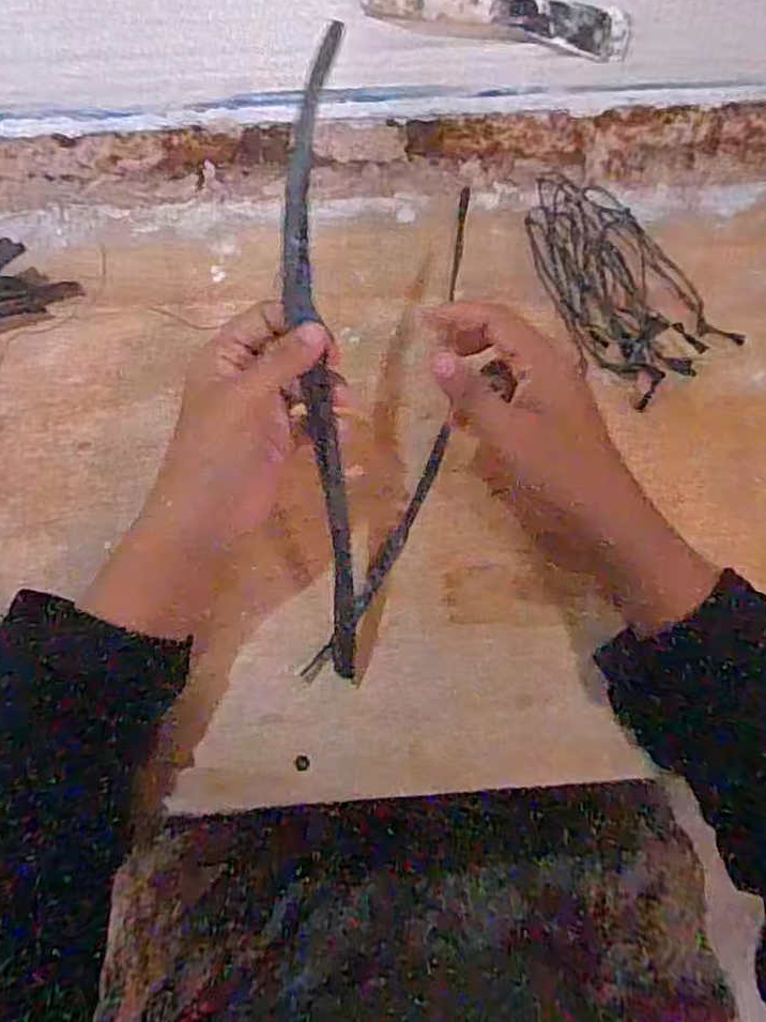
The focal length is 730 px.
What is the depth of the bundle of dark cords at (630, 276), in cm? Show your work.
Edge pixels: (535, 185), (696, 366)
Physical span ≈ 15.9 cm
Apparent span = sqrt((696 - 535)^2 + (366 - 185)^2) = 242 px
Distance from the camera = focal length * physical span / apparent span = 730 * 15.9 / 242 = 48.0 cm
